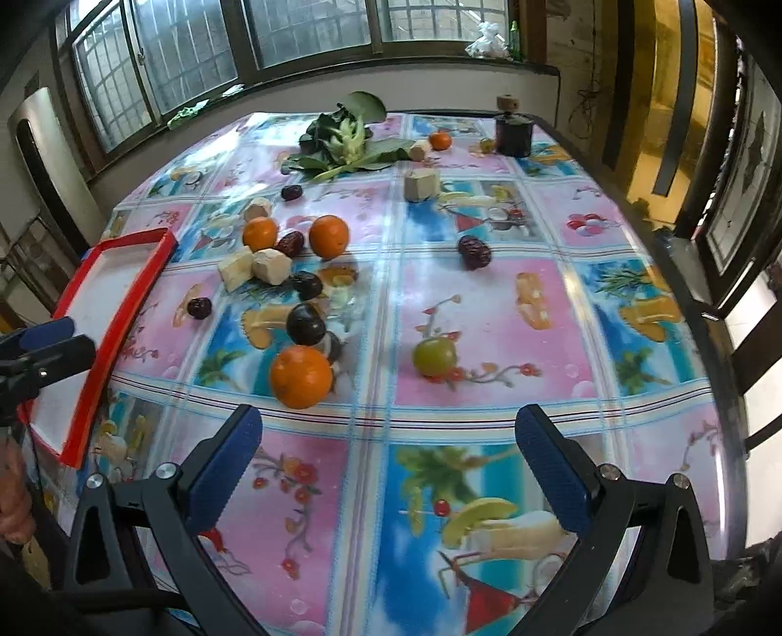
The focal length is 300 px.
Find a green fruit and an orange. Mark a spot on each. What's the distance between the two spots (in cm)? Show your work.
Green fruit: pixel (435, 356), depth ≈ 15.7 cm
Orange: pixel (299, 376), depth ≈ 14.6 cm
Difference in the image plane ≈ 7.0 cm
Depth difference = 15.7 - 14.6 = 1.1 cm
Total distance = √(difference in the image plane² + depth difference²) = √(7.0² + 1.1²) = 7.1 cm
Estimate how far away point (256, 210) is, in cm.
27.1
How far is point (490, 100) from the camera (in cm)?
91.8
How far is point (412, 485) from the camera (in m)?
0.132
